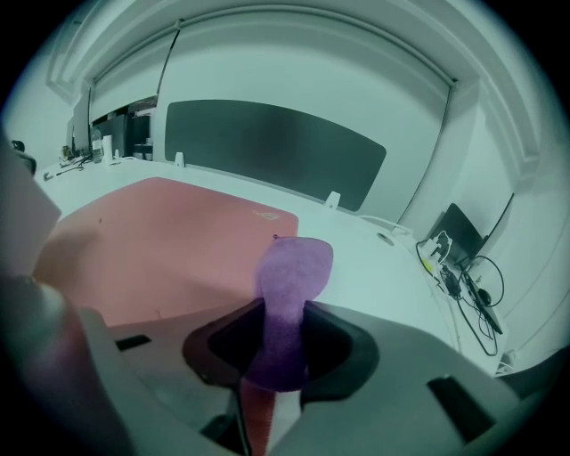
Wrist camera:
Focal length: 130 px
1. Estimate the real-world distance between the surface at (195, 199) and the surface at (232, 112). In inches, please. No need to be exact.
Roughly 12 inches
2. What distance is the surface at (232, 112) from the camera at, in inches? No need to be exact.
Roughly 12 inches
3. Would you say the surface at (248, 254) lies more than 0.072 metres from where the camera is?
Yes
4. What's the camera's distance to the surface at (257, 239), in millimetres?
Roughly 198 millimetres
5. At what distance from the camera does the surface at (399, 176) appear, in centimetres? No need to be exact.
Roughly 56 centimetres
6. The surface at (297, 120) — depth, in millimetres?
Roughly 319 millimetres
